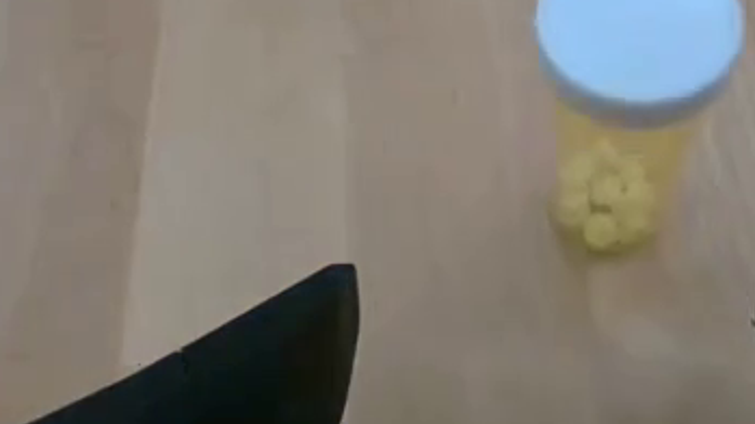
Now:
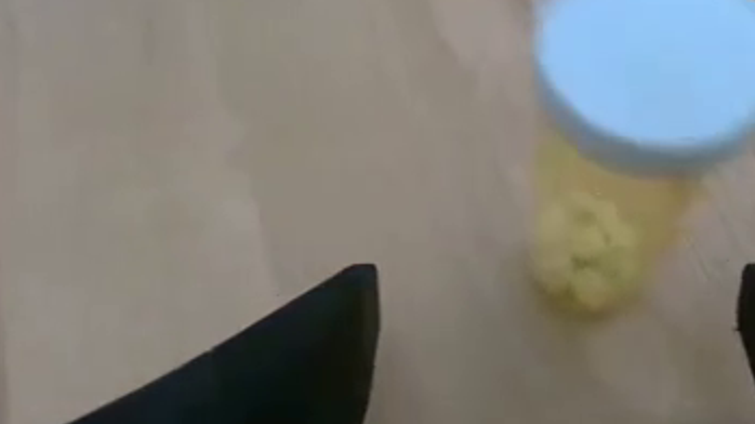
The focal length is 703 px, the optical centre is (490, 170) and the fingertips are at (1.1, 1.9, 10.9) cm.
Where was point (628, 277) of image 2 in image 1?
[637, 224]
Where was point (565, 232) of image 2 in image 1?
[588, 179]
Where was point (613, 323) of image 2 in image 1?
[618, 262]
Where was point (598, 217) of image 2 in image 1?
[619, 169]
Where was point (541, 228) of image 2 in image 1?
[566, 172]
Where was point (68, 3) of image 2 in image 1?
out of view
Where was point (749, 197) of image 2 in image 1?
out of view
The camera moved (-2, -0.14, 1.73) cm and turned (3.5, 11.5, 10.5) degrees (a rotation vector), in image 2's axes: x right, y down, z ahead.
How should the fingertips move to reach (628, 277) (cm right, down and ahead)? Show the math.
Same point in image 1: (637, 224)
Lens distortion: small
Corrected for the turn = (637, 224) rotated by (-3.5, -11.5, -10.5) degrees = (506, 251)
Disparity in x = 506 - 628 = -122 px
Pixels from centre = 506 - 490 = 16 px
Depth = (focal length * move right - pixels from centre * move ahead) / disparity = (703 * (-2) - 16 * 1.73) / (-122) = (-1406 - 27.68) / (-122) = -1433.68 / (-122) = 11.8 cm
Right of the camera = (x - centre x) * depth / focal length = (628 - 490) * 11.8 / 703 = 2.3 cm
Down from the camera = (y - centre y) * depth / focal length = (277 - 170) * 11.8 / 703 = 1.8 cm
From the fingertips = (right, down, depth) - fingertips = (2.3, 1.8, 11.8) - (1.1, 1.9, 10.9) = (1.2, -0.1, 0.9) cm
Between the fingers? maybe
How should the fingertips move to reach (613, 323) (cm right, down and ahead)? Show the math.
Same point in image 1: (618, 262)
Lens distortion: small
Corrected for the turn = (618, 262) rotated by (-3.5, -11.5, -10.5) degrees = (495, 292)
Disparity in x = 495 - 613 = -118 px
Pixels from centre = 495 - 490 = 5 px
Depth = (focal length * move right - pixels from centre * move ahead) / disparity = (703 * (-2) - 5 * 1.73) / (-118) = (-1406 - 8.65) / (-118) = -1414.65 / (-118) = 12.0 cm
Right of the camera = (x - centre x) * depth / focal length = (613 - 490) * 12.0 / 703 = 2.1 cm
Down from the camera = (y - centre y) * depth / focal length = (323 - 170) * 12.0 / 703 = 2.6 cm
From the fingertips = (right, down, depth) - fingertips = (2.1, 2.6, 12.0) - (1.1, 1.9, 10.9) = (1.0, 0.7, 1.1) cm
Between the fingers? maybe
